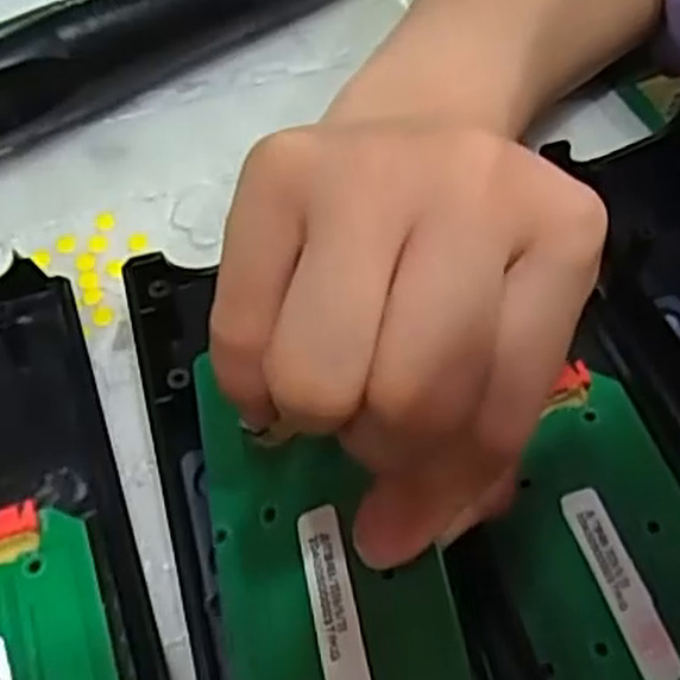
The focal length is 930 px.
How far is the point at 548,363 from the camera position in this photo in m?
0.17

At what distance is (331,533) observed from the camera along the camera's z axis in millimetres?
204

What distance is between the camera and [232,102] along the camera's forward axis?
1.120 feet

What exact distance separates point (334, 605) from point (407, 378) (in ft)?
0.22

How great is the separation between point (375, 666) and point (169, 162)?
0.19 metres

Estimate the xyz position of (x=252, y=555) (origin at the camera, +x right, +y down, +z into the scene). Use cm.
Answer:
(-1.9, 4.8, 21.6)

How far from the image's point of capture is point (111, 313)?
289 mm

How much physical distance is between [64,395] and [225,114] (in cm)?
12.3

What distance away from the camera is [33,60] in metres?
0.30

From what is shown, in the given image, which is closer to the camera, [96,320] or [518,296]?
[518,296]

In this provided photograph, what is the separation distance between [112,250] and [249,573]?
0.13m

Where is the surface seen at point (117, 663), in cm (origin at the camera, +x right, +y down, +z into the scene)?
(-5.1, 7.4, 22.6)

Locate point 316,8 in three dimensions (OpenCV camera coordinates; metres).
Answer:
(-0.009, -0.132, 0.361)

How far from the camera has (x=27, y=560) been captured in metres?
0.24

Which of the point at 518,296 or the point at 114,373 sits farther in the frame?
the point at 114,373

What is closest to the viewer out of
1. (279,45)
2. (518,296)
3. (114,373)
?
(518,296)

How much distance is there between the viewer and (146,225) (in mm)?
306

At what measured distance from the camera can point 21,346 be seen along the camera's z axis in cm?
28.1

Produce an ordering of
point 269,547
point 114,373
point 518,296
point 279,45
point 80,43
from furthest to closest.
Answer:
point 279,45 → point 80,43 → point 114,373 → point 269,547 → point 518,296

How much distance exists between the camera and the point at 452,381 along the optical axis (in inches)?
6.18

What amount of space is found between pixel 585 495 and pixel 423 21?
147mm

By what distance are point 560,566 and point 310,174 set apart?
12.2cm

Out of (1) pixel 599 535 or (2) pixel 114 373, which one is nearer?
(1) pixel 599 535
